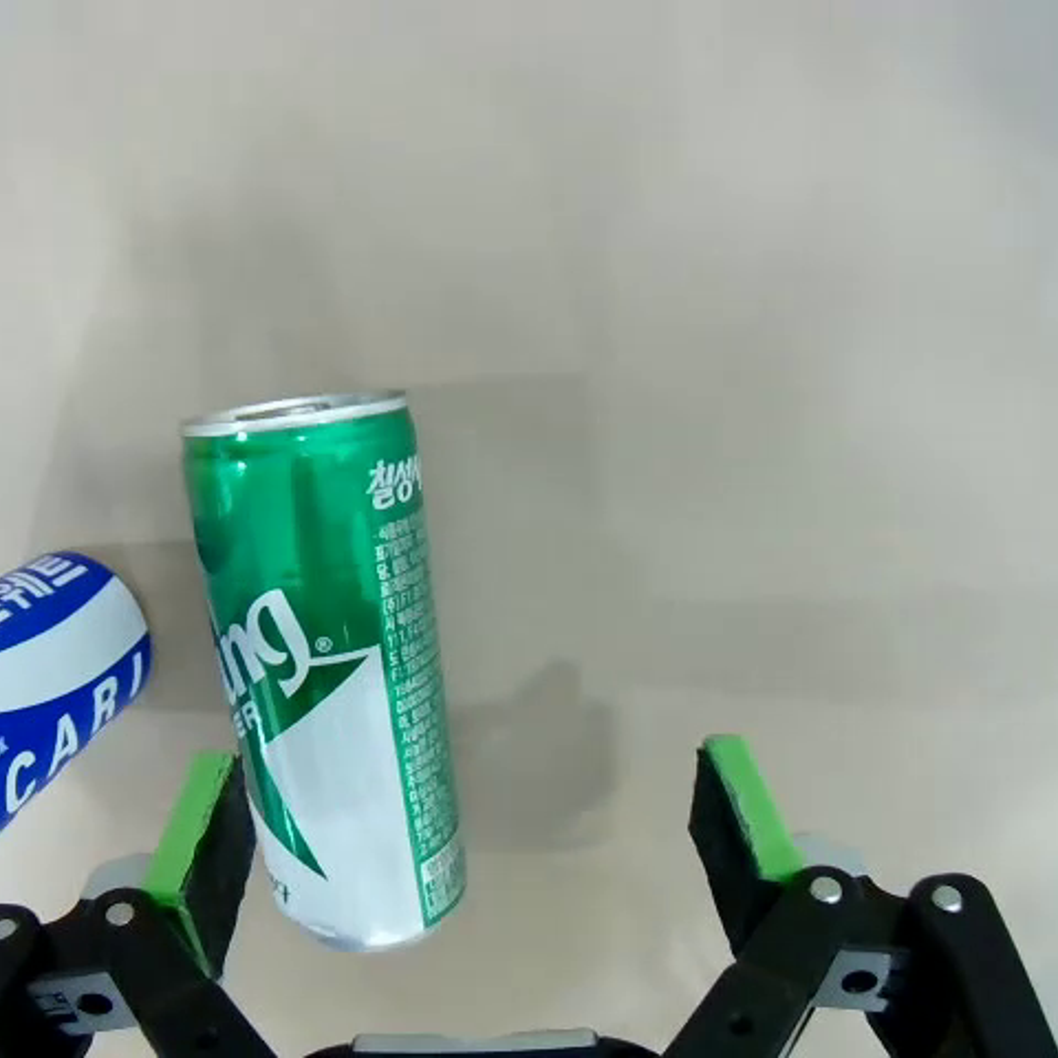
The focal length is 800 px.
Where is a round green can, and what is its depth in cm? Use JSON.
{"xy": [325, 706], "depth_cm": 16.1}
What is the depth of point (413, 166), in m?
0.179
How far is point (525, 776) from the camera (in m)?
0.218
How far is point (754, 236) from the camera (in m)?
0.175
